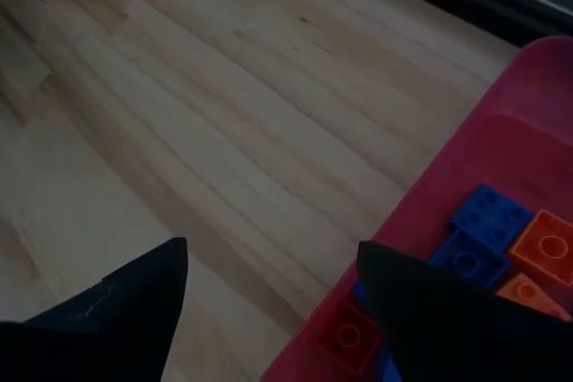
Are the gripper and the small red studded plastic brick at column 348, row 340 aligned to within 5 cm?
No
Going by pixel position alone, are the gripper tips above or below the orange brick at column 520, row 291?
Above
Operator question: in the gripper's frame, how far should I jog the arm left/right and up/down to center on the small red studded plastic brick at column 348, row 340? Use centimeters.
right by 5.5 and down by 10.8
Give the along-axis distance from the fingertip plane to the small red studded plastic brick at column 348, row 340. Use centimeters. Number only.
7.5
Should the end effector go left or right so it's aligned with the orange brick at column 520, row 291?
right
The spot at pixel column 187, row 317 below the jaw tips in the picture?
Yes
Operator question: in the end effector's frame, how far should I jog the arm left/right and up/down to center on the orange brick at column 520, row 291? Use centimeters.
right by 14.5 and down by 6.4
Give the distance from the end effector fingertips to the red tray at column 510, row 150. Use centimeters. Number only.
21.4
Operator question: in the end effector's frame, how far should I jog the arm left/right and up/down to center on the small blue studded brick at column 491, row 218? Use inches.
right by 5.5 and down by 1.2
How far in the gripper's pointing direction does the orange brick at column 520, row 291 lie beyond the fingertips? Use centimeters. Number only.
6.6
